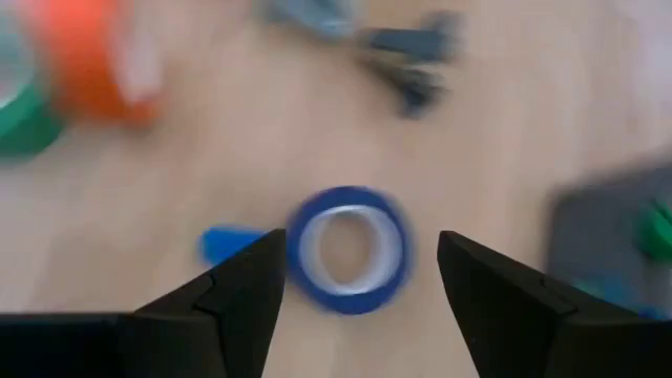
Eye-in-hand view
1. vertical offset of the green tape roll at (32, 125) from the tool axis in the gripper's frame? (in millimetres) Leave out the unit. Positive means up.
31
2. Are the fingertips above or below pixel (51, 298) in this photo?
above
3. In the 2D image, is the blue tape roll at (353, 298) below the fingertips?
yes
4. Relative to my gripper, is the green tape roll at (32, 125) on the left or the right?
left
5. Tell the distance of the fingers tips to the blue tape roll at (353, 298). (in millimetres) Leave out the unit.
57
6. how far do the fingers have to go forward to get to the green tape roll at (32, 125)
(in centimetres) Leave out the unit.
4.9
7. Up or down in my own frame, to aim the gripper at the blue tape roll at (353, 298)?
down
